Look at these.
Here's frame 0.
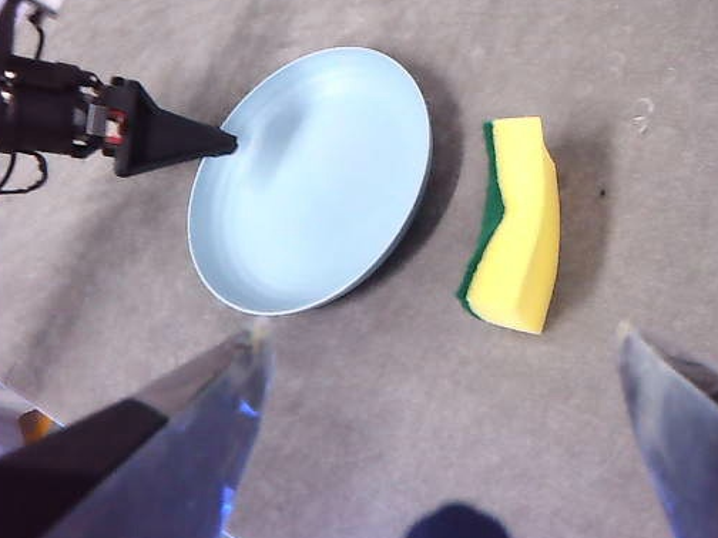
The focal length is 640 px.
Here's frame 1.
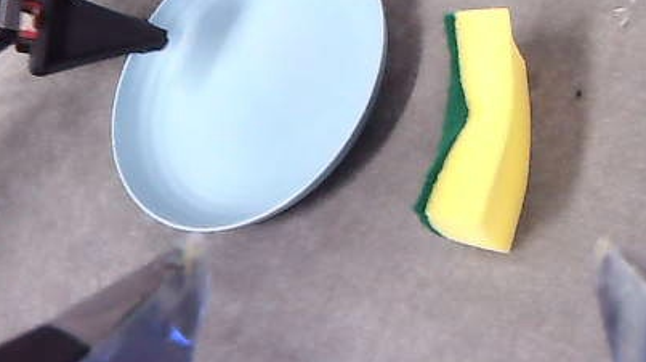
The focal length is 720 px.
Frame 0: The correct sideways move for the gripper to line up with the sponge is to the right.
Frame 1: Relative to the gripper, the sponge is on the right.
